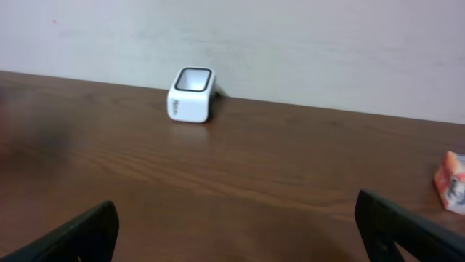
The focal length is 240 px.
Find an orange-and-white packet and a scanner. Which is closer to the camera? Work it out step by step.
Orange-and-white packet: at (452, 182), depth ≈ 30.9 cm
Scanner: at (192, 94), depth ≈ 47.6 cm
Compare the depths: 30.9 < 47.6
Closer to the camera: orange-and-white packet
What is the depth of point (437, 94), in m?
0.518
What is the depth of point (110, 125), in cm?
48.7
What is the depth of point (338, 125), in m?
0.513
